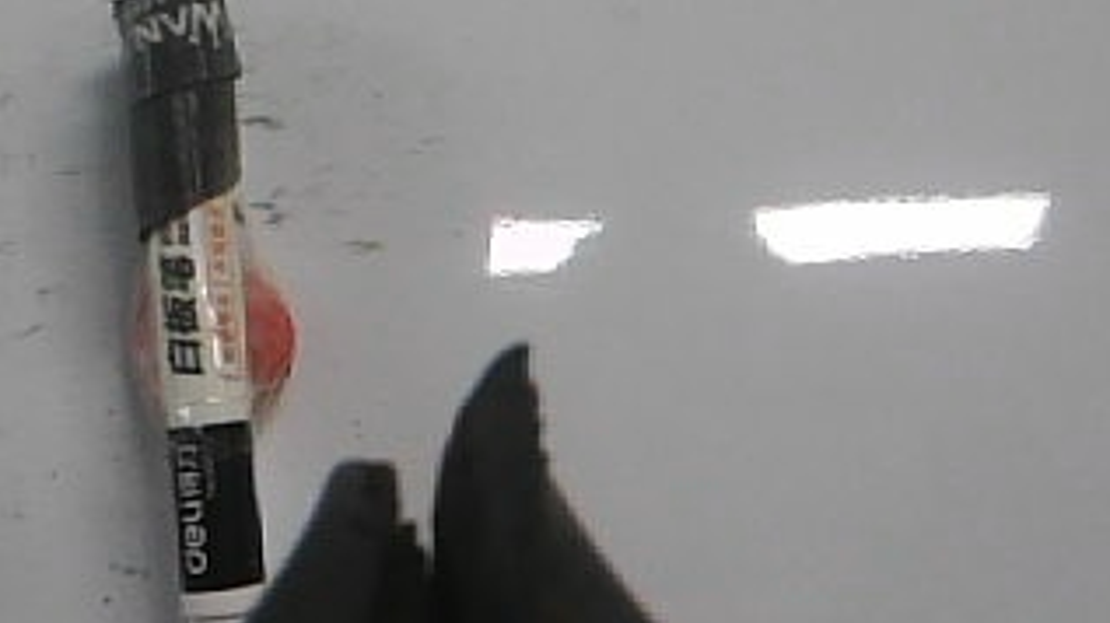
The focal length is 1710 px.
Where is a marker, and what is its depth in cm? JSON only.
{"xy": [183, 64], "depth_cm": 30.2}
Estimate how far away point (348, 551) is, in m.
0.108
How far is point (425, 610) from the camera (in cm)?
11.5
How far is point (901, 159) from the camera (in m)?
0.334
